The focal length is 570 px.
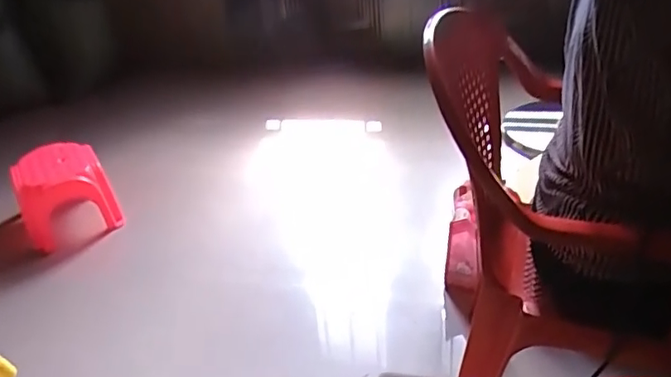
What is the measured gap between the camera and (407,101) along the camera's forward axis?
2.505 meters

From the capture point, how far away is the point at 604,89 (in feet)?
2.207

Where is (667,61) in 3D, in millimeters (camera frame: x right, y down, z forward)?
(340, -130, 594)

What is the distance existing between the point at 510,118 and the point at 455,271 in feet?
3.637

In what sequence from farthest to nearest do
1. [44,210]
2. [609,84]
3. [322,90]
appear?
1. [322,90]
2. [44,210]
3. [609,84]

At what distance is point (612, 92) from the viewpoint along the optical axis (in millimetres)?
669

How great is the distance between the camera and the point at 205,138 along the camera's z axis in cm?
267.5

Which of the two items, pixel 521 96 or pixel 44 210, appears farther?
pixel 521 96

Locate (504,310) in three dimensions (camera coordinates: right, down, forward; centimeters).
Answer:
(25.5, 18.4, 86.5)

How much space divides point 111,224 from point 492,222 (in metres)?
1.222

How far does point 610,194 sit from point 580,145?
0.257 feet

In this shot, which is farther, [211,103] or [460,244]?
[211,103]

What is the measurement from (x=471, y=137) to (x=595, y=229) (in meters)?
0.318

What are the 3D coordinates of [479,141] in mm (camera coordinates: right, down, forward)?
(248, -81, 989)

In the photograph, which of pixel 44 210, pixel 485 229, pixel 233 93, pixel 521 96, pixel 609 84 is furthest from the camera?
pixel 233 93

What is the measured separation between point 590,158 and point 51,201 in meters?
1.457

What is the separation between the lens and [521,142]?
2.188 meters

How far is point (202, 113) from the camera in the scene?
2.593 meters

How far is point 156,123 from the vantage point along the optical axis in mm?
2815

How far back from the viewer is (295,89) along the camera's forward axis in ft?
9.132

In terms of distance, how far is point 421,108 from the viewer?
2530 mm

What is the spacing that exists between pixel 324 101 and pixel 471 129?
6.503 ft

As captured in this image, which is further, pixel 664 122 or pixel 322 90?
pixel 322 90
